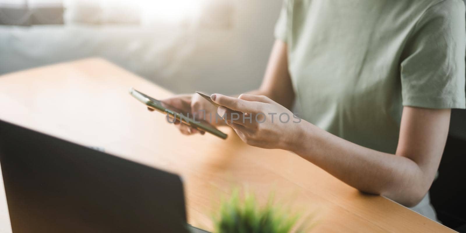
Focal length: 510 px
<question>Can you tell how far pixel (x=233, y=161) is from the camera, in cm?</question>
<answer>70.7 cm</answer>
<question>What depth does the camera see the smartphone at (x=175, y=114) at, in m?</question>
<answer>0.678 m</answer>
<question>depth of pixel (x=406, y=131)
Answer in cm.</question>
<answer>66.8 cm</answer>
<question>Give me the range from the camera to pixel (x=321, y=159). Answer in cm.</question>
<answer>63.9 cm</answer>
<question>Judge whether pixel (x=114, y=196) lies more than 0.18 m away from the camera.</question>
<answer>yep</answer>
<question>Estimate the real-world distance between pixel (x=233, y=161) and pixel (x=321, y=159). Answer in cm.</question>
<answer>12.9 cm</answer>
